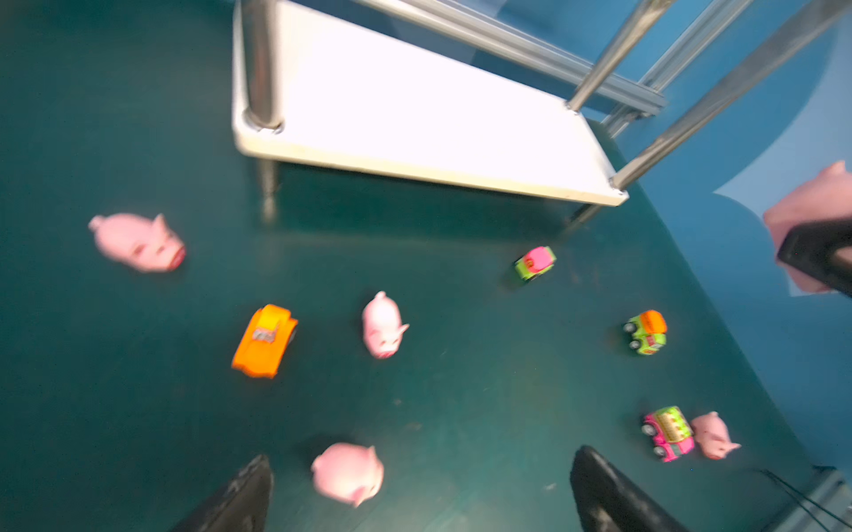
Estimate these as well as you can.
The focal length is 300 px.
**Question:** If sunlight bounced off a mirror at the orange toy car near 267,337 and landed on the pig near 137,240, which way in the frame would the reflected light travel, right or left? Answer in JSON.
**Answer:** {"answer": "left"}

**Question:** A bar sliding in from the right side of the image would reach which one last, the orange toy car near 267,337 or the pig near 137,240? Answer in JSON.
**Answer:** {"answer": "the pig"}

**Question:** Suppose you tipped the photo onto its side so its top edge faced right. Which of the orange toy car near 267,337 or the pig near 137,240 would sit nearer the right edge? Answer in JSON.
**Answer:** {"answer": "the pig"}

